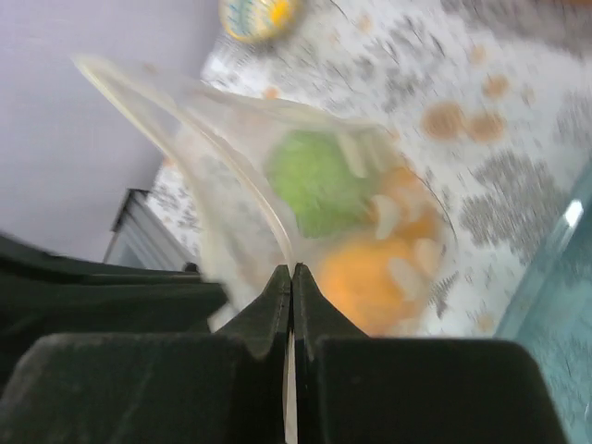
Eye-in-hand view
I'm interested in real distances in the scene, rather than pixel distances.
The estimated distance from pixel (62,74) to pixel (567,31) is 574 millimeters.
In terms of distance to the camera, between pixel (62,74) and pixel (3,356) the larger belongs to pixel (62,74).
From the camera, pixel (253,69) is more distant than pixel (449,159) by 152 millimeters.
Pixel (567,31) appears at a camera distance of 310 millimeters.
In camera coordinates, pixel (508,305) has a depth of 325 millimeters.
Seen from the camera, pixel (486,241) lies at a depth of 338 millimeters.
